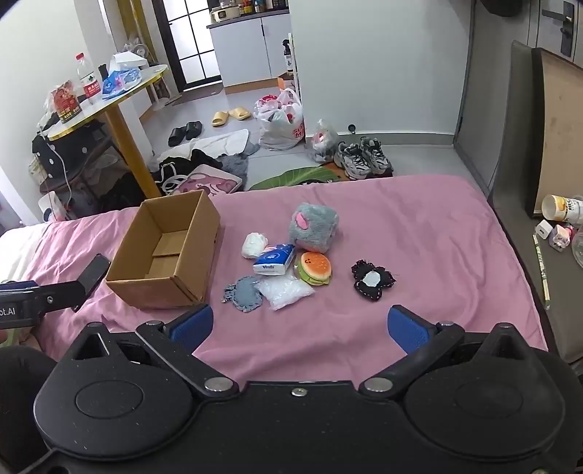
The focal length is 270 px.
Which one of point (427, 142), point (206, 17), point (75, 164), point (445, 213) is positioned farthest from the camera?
point (206, 17)

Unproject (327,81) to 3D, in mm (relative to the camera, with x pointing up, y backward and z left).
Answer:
(772, -1158, -131)

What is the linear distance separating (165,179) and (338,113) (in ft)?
3.132

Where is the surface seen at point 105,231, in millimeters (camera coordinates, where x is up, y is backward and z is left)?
(23, -550, 486)

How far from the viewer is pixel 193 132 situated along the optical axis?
5.638 feet

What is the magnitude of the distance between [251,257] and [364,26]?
115.7cm

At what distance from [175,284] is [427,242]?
0.393m

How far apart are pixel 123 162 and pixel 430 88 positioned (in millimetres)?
1807

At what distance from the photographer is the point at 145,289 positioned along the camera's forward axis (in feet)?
1.144

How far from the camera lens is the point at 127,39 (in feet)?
5.978

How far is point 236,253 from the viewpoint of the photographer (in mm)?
472

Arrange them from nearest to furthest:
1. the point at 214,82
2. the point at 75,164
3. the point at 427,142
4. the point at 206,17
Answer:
1. the point at 75,164
2. the point at 427,142
3. the point at 206,17
4. the point at 214,82

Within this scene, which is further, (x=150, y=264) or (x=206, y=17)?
(x=206, y=17)

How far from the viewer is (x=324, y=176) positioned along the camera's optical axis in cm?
125.8

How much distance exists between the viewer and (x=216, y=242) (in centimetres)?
49.0

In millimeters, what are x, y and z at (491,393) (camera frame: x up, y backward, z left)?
(-36, -44, -45)

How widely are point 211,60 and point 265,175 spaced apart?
2.052 m

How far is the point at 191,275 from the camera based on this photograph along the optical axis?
36.7 centimetres

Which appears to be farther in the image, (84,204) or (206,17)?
(206,17)

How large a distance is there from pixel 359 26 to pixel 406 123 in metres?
0.595

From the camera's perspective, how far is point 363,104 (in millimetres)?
1244

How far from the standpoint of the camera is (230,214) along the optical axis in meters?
0.537

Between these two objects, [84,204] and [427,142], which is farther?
[427,142]
